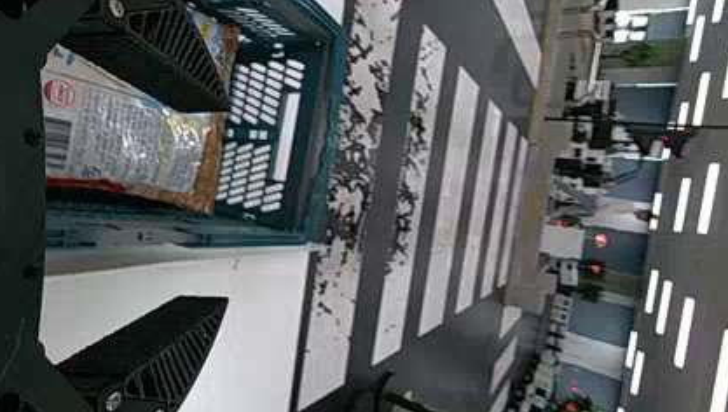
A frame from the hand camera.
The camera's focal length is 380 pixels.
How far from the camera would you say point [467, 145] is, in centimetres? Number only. 346.2
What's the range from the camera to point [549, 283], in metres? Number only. 7.160
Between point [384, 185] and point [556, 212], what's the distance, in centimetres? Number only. 778.9
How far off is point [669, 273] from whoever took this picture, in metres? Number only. 8.613
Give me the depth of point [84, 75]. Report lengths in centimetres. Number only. 24.2
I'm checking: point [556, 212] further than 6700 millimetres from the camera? Yep.
